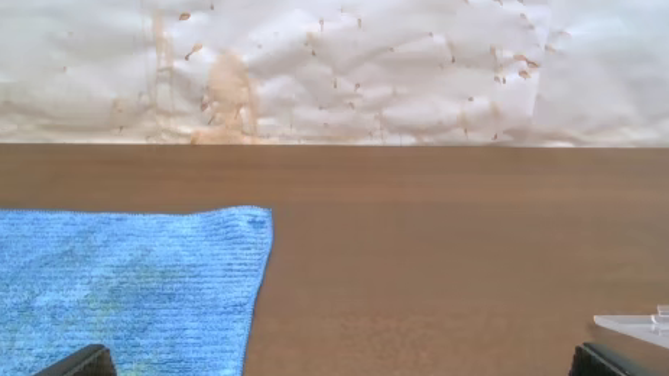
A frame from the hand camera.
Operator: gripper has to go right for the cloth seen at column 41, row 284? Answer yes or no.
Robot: No.
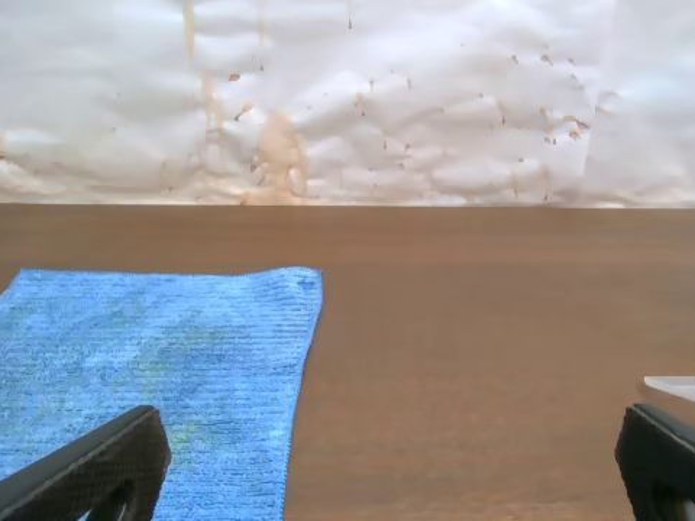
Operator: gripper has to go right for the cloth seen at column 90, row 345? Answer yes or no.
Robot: No.
